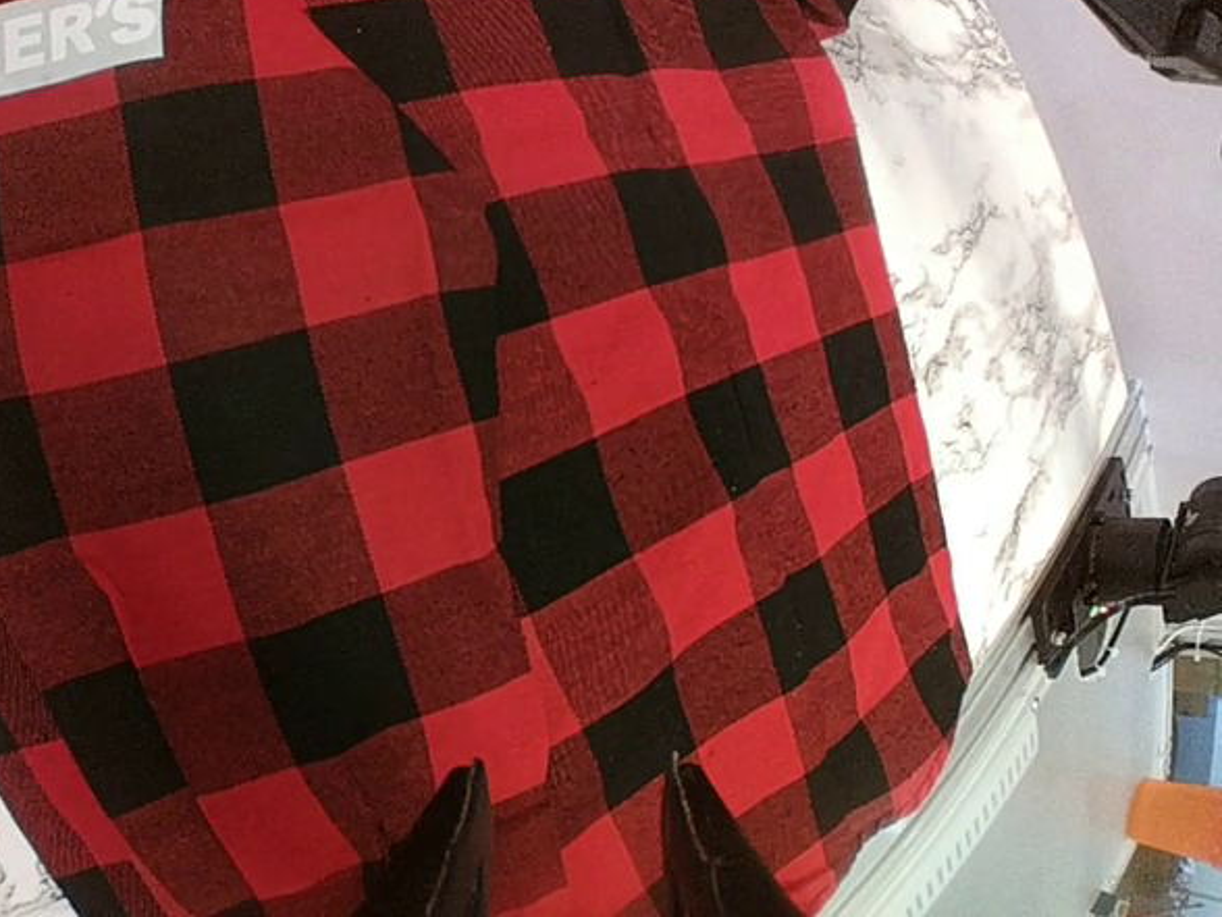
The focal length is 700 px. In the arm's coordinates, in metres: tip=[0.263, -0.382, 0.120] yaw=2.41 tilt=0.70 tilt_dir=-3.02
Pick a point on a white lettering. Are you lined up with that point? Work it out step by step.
White lettering: pixel (23, 32)
Spot straight below the gripper: (400, 654)
Offset right in the picture: about -0.117 m
Offset up in the picture: about 0.165 m
Picture right, in the arm's axes = (cos(yaw), sin(yaw)) = (cos(2.41), sin(2.41)) = (-0.744, 0.668)
Picture up, in the arm's axes = (-sin(yaw), cos(yaw)) = (-0.668, -0.744)
Move = offset right * picture right + offset up * picture up = -0.117 * (-0.744, 0.668) + 0.165 * (-0.668, -0.744) = (-0.023, -0.201) m
Target = tip + move = (0.263, -0.382) + (-0.023, -0.201) = (0.240, -0.583) m
Distance to move = sqrt((-0.023)^2 + (-0.201)^2) = 0.202 m
Lined up (within 0.02 m)? 0.202 >= 0.02, so no
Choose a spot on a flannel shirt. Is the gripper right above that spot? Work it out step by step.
Flannel shirt: pixel (402, 377)
Spot straight below the gripper: (400, 654)
Offset right in the picture: about 0.001 m
Offset up in the picture: about 0.075 m
Picture right, in the arm's axes = (cos(yaw), sin(yaw)) = (cos(2.41), sin(2.41)) = (-0.744, 0.668)
Picture up, in the arm's axes = (-sin(yaw), cos(yaw)) = (-0.668, -0.744)
Move = offset right * picture right + offset up * picture up = 0.001 * (-0.744, 0.668) + 0.075 * (-0.668, -0.744) = (-0.051, -0.055) m
Target = tip + move = (0.263, -0.382) + (-0.051, -0.055) = (0.212, -0.437) m
Distance to move = sqrt((-0.051)^2 + (-0.055)^2) = 0.075 m
Lined up (within 0.02 m)? 0.075 >= 0.02, so no
